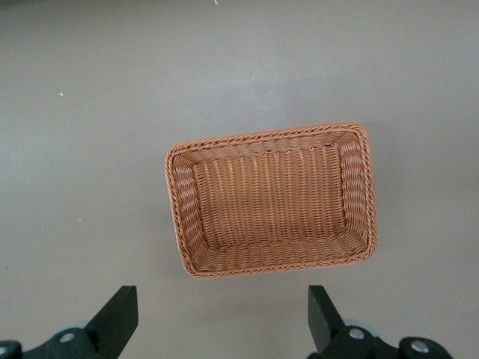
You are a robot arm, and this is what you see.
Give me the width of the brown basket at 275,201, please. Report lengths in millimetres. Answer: about 241mm
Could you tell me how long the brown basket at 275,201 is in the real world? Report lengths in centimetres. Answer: about 34.2cm
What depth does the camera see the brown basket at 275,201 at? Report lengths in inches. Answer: about 21.9in
